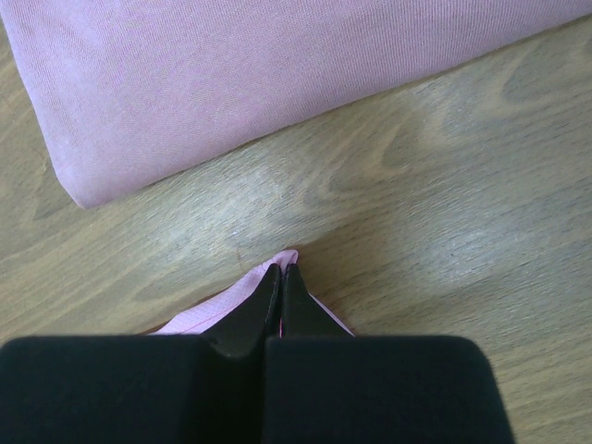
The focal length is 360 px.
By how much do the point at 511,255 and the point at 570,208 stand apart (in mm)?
25

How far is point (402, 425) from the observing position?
2.9 centimetres

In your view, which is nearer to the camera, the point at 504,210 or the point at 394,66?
the point at 394,66

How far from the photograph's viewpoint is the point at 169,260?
0.538 ft

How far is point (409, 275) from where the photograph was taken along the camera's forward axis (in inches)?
5.59

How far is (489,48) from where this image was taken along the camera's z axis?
0.351 ft

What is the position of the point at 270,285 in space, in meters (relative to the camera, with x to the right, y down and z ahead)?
(-0.009, 0.020, 0.118)

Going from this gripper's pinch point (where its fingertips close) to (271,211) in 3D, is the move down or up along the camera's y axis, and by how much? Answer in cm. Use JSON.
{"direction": "up", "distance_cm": 2.5}

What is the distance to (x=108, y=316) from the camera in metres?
0.179

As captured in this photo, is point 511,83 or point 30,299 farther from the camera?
point 30,299

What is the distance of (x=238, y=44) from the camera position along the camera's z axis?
10.7 cm

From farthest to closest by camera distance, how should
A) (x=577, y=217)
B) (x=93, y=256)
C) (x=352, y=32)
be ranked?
(x=93, y=256) → (x=577, y=217) → (x=352, y=32)

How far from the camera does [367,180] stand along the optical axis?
0.137 meters

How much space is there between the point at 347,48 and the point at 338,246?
0.073 m

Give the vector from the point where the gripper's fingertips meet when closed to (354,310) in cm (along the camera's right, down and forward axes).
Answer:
(2.9, 1.6, 0.1)

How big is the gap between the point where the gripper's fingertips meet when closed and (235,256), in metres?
0.023

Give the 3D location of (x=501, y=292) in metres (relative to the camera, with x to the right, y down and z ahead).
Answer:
(0.077, 0.026, 0.136)

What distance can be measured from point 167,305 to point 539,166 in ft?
0.533

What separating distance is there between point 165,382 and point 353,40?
10.0cm

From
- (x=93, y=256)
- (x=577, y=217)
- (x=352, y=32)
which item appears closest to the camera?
(x=352, y=32)

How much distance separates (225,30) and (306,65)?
0.086ft

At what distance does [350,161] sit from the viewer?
0.448 feet

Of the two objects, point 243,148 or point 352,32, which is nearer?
point 352,32

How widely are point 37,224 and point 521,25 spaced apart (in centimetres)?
21.2

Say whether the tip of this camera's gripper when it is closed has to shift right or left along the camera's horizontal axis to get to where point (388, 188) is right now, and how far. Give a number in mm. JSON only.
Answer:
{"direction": "right", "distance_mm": 40}

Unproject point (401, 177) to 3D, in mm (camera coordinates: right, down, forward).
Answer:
(38, -17, 134)

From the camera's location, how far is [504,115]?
122 millimetres
